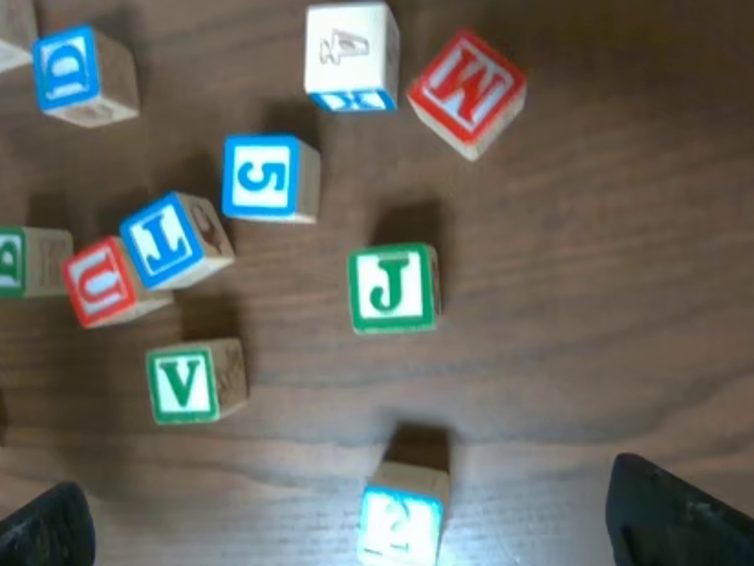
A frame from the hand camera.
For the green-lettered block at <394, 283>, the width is 3 centimetres.
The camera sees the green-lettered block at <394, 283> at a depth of 21 centimetres.
